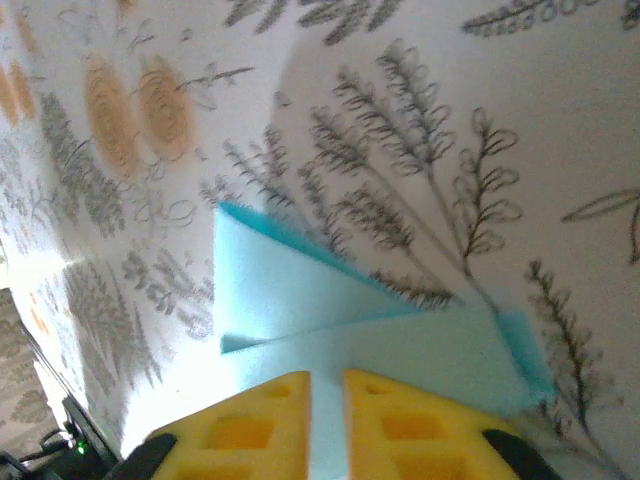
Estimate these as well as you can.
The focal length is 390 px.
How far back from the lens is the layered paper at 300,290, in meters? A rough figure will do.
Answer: Estimated at 0.10 meters.
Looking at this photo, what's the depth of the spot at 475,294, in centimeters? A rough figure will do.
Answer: 7 centimeters or so.
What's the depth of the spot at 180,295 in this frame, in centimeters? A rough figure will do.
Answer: About 15 centimeters.
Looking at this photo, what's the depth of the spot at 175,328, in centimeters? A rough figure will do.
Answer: Around 16 centimeters.
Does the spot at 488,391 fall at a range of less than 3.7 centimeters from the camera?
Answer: no
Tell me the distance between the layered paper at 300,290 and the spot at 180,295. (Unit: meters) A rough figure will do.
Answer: About 0.07 meters apart.
